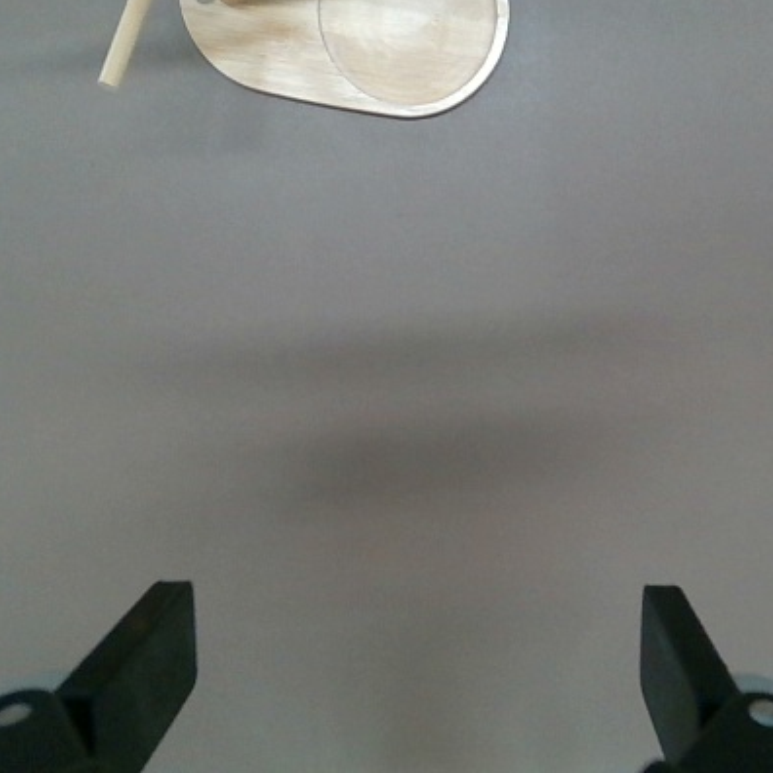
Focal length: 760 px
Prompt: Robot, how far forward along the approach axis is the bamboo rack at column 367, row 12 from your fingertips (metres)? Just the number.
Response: 0.364

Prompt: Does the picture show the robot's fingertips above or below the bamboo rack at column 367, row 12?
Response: below

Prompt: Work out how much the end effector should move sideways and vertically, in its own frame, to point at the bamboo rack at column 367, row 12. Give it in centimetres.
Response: 5.8 left, 23.3 up

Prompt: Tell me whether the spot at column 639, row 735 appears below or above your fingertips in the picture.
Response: below

